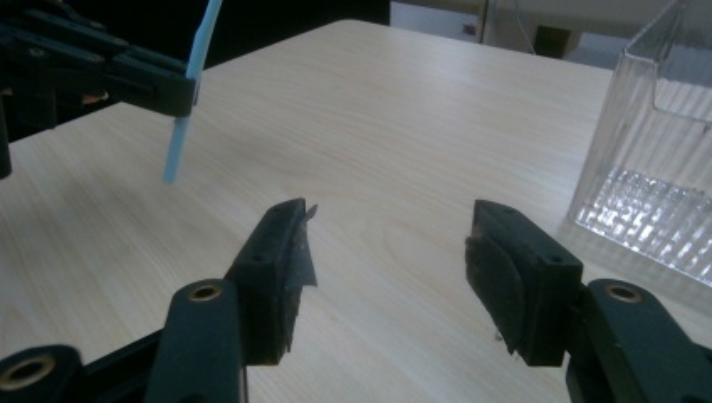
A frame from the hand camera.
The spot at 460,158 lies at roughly 0.294 m from the camera.
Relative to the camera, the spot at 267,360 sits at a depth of 0.073 m.
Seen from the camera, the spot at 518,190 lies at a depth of 0.260 m.
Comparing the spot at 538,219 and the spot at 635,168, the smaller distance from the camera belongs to the spot at 635,168.
